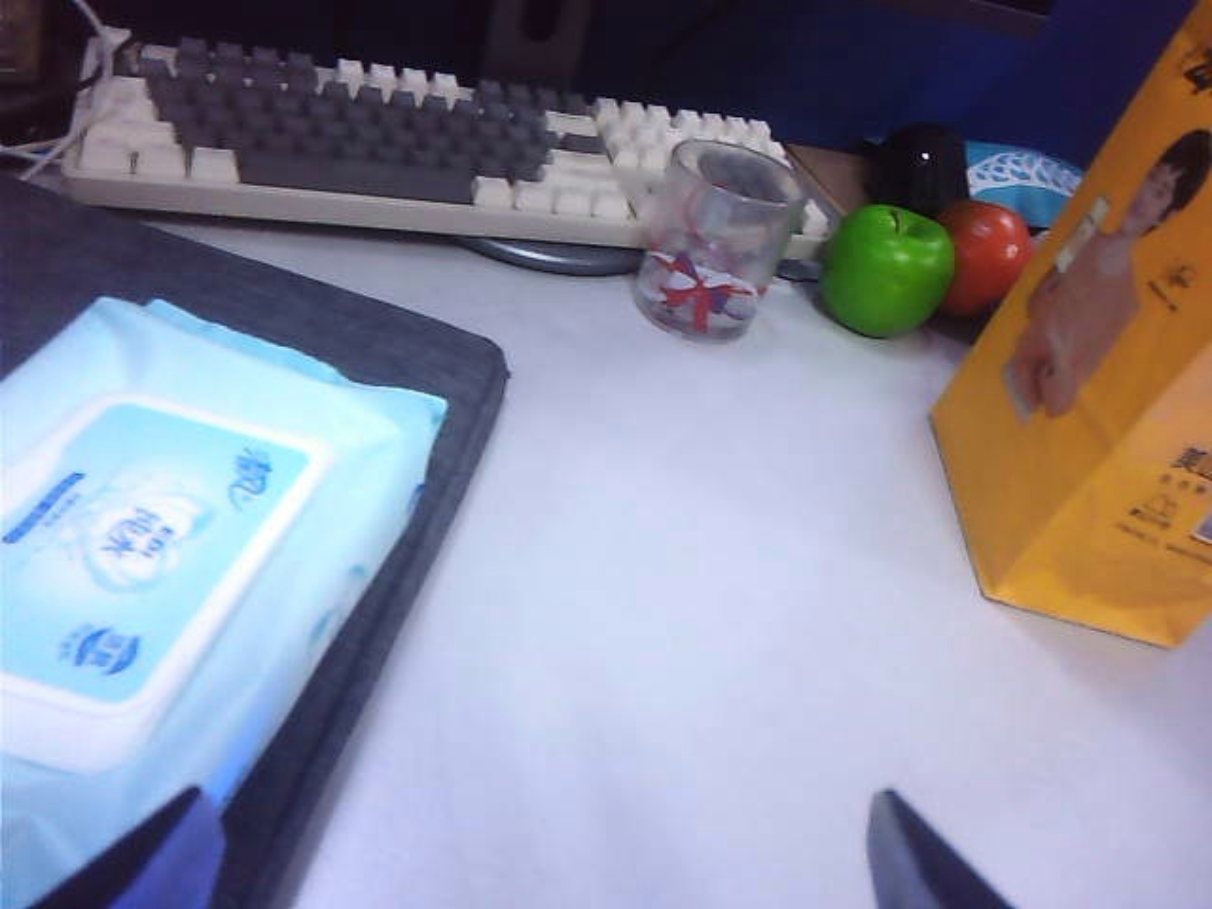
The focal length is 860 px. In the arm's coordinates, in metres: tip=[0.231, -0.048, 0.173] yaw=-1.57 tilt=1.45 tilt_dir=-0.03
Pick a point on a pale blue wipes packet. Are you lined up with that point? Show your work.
Pale blue wipes packet: at (213, 493)
Where the gripper would land, going straight down: below the image
Gap right in the image: about -0.087 m
Gap up in the image: about 0.126 m
Image right, in the arm's axes = (cos(yaw), sin(yaw)) = (cos(-1.57), sin(-1.57)) = (0.001, -1.000)
Image up, in the arm's axes = (-sin(yaw), cos(yaw)) = (1.000, 0.001)
Move = gap right * image right + gap up * image up = -0.087 * (0.001, -1.000) + 0.126 * (1.000, 0.001) = (0.126, 0.087) m
Goal = tip + move = (0.231, -0.048) + (0.126, 0.087) = (0.357, 0.039) m
Length of the move = sqrt(0.126^2 + 0.087^2) = 0.153 m
Lined up (within 0.02 m)? 0.153 >= 0.02, so no
